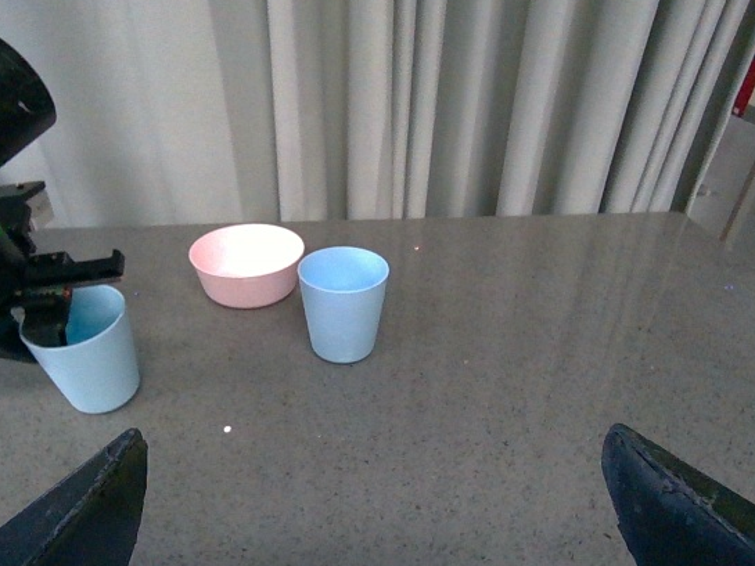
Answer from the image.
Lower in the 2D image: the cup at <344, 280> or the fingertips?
The fingertips are lower in the 2D image.

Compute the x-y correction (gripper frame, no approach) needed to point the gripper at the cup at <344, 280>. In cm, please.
In the gripper's own frame, pointing the fingers straight at the cup at <344, 280> calls for a shift of 0.6 cm right and 15.3 cm down.

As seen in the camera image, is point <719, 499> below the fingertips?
Yes.

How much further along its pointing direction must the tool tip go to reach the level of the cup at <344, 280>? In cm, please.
To be level with the cup at <344, 280>, the gripper must still advance 37.8 cm.

